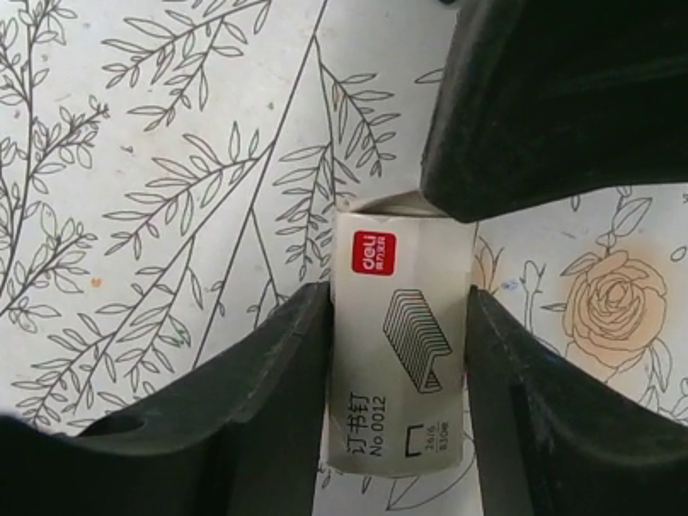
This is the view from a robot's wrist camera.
narrower than 1 centimetre, the small cream-white box near (404, 258)? (yes/no) Answer: No.
Camera distance of the small cream-white box near (404, 258)? Answer: 13.2 centimetres.
